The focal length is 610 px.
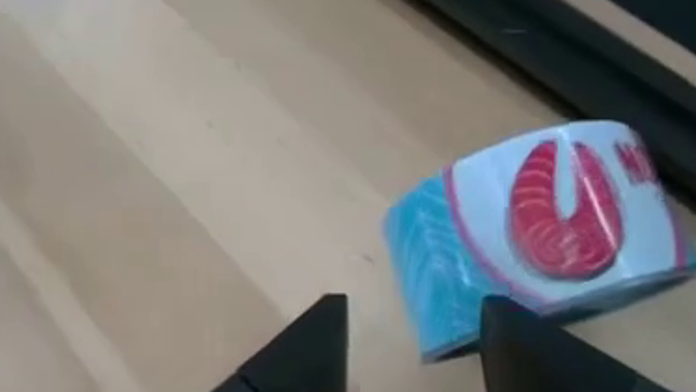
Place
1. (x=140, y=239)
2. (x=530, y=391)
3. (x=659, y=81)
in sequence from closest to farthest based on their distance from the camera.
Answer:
(x=530, y=391) < (x=659, y=81) < (x=140, y=239)

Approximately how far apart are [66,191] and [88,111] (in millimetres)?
31

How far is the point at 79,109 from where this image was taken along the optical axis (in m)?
0.23

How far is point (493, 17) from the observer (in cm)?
18.0

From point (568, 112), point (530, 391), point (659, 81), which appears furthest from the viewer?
point (568, 112)

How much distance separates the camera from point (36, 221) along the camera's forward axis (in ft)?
0.73

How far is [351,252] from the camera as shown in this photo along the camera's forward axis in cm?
18.8

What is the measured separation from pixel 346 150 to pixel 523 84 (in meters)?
0.06

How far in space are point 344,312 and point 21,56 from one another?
0.700ft

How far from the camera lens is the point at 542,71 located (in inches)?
6.83

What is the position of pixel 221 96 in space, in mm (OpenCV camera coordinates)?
(-44, -35, 215)

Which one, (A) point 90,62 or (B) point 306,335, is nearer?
(B) point 306,335

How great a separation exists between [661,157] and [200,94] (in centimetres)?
15.0

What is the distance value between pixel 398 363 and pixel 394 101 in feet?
0.27

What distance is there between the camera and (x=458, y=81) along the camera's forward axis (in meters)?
0.19

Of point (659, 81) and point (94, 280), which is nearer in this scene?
point (659, 81)

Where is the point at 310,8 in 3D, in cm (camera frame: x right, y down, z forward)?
(-1.3, -6.6, 21.5)

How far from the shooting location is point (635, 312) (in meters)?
0.16

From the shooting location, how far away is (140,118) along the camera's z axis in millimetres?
222

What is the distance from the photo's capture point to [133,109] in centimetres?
22.4

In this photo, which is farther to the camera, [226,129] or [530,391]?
[226,129]

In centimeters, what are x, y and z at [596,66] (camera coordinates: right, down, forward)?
(6.9, -3.6, 16.9)
